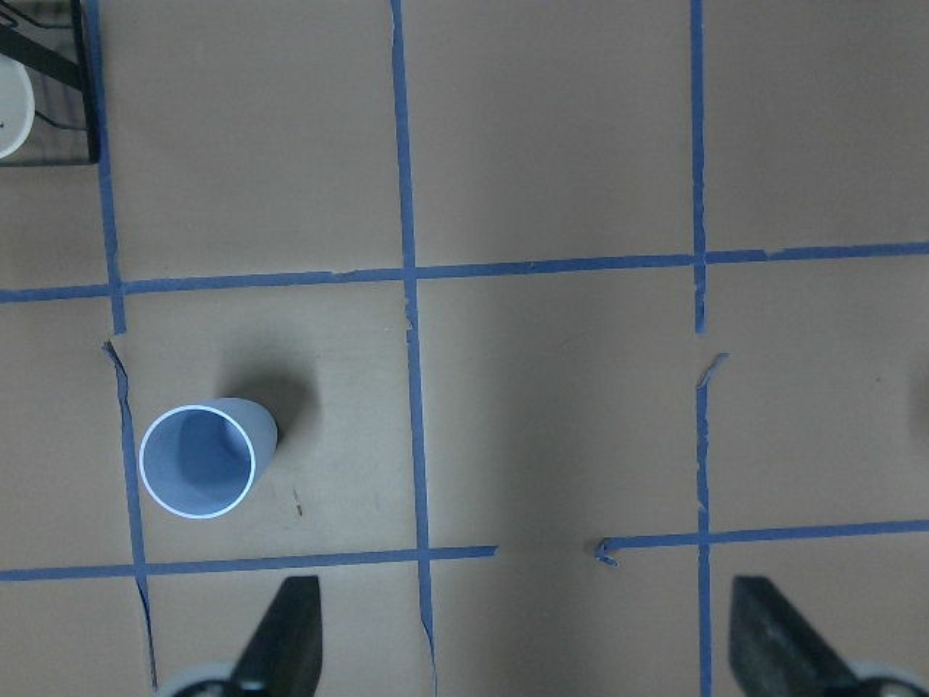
> tool tip to the cup seen at (205, 453), distance please
44.7 cm.
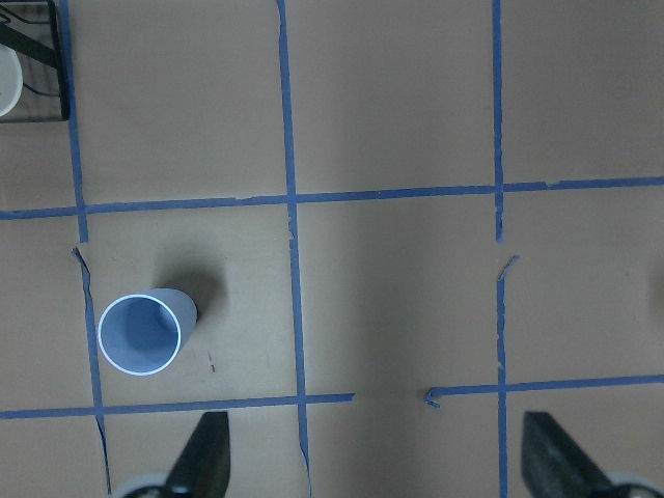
> tool tip to the cup seen at (143, 329), distance please
44.3 cm.
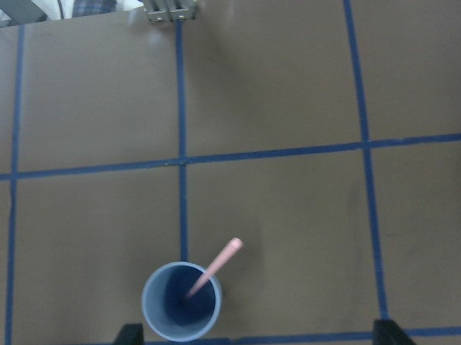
> tool tip to the cup seen at (179, 319), distance please
31.5 cm.
